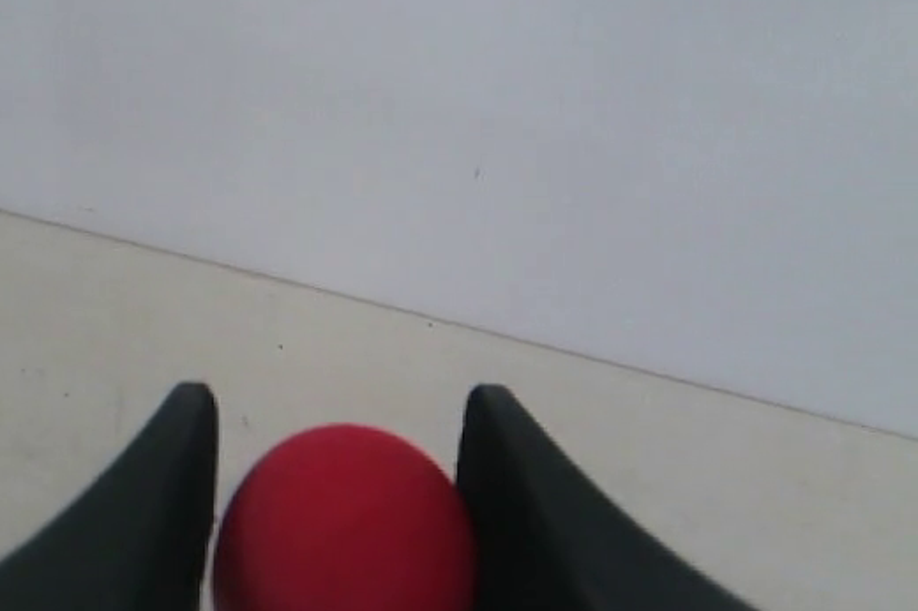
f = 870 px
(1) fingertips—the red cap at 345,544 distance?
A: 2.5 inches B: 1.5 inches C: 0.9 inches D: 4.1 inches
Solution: C
